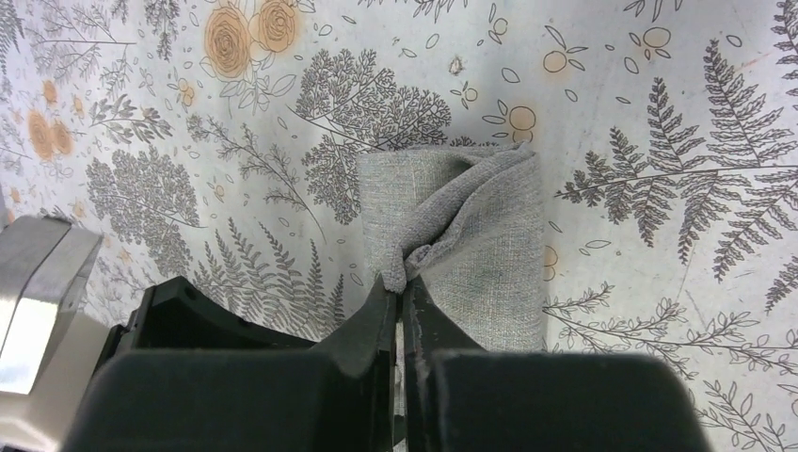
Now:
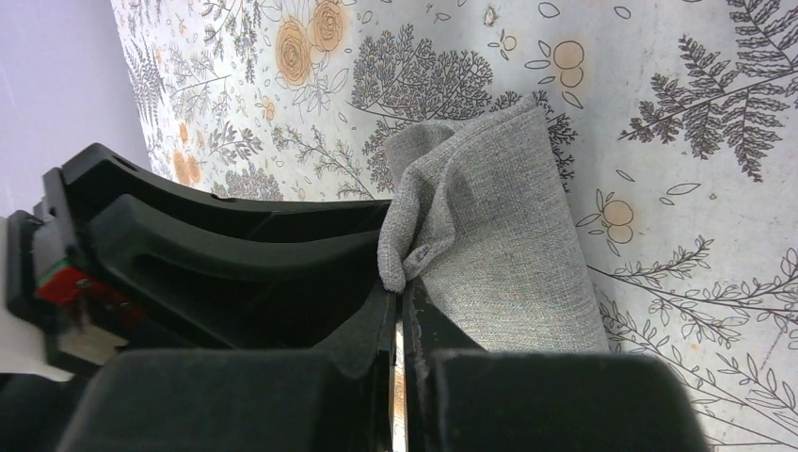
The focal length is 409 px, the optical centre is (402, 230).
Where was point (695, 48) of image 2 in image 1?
[621, 138]
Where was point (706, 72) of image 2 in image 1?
[626, 159]
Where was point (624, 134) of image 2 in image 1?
[559, 193]
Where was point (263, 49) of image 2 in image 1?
[186, 27]
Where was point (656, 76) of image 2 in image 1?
[590, 153]
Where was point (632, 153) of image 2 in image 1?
[564, 209]
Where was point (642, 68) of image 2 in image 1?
[580, 144]
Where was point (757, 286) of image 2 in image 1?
[638, 323]
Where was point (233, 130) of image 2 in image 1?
[132, 106]
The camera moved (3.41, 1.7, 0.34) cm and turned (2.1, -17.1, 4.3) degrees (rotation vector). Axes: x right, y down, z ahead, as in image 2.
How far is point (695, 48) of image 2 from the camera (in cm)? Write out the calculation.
Same point in image 1: (621, 138)
Lens distortion: small
With the camera's turn undone = (621, 138) rotated by (-2.1, 17.1, -4.3) degrees = (801, 108)
Parallax in x = 801 - 695 = 106 px
Pixels from centre = 801 - 402 = 399 px
Depth = (focal length * move right - pixels from centre * move ahead) / parallax = (409 * 3.41 - 399 * 0.34) / 106 = (1394.69 - 135.66) / 106 = 1259.03 / 106 = 11.9 cm
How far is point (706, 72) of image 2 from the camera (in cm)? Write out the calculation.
Same point in image 1: (626, 159)
Lens distortion: small
With the camera's turn undone = (626, 159) rotated by (-2.1, 17.1, -4.3) degrees = (812, 133)
Parallax in x = 812 - 706 = 106 px
Pixels from centre = 812 - 402 = 410 px
Depth = (focal length * move right - pixels from centre * move ahead) / parallax = (409 * 3.41 - 410 * 0.34) / 106 = (1394.69 - 139.4) / 106 = 1255.29 / 106 = 11.8 cm
